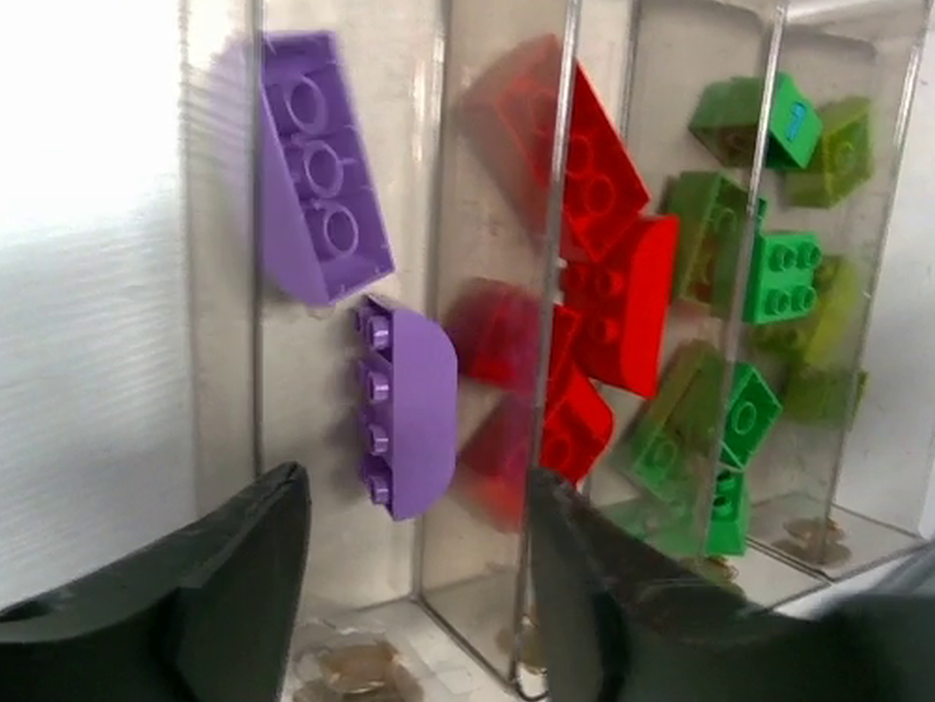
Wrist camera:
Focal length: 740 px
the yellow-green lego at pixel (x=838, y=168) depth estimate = 28.9 cm
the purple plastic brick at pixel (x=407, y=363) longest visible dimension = 6.4 cm
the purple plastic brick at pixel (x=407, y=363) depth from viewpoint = 20.9 cm
